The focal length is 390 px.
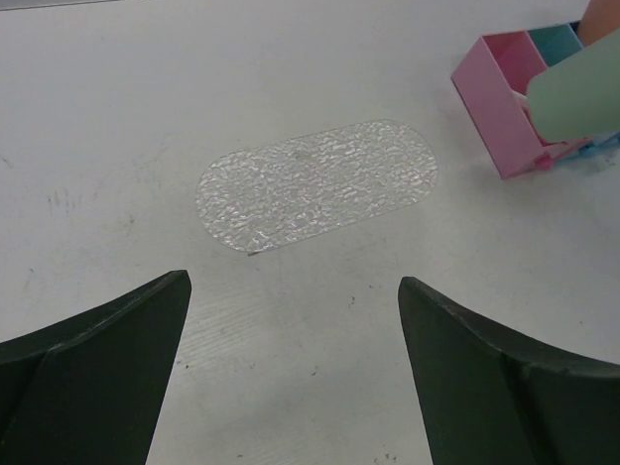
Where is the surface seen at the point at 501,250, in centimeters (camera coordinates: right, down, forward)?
(22.8, 2.1, 46.6)

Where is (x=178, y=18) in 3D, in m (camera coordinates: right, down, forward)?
(-0.163, -0.264, 0.478)

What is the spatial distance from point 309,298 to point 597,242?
1.284 ft

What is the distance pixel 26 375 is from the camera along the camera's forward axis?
0.211 ft

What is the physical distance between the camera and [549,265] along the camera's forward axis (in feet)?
1.554

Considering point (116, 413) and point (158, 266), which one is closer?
point (116, 413)

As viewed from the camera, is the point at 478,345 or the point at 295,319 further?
the point at 295,319

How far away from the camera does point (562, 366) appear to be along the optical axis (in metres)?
0.066

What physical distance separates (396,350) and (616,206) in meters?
0.388

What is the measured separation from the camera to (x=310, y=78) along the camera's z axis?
490mm

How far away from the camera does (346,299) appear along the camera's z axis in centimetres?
40.3

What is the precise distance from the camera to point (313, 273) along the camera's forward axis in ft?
1.331

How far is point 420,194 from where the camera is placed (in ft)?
1.530

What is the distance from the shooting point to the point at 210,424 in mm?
338

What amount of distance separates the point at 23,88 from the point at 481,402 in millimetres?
504

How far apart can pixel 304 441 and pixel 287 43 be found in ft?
1.510

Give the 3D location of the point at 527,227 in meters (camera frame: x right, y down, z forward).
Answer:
(0.270, -0.006, 0.486)

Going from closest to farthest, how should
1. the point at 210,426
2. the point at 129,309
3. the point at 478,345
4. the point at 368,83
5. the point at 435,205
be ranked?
the point at 478,345 → the point at 129,309 → the point at 210,426 → the point at 435,205 → the point at 368,83

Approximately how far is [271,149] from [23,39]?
29.6 centimetres

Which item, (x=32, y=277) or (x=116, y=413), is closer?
(x=116, y=413)

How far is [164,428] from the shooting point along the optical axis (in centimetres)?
32.9

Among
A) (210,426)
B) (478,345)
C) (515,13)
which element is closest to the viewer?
(478,345)

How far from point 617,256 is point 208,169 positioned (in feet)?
1.711
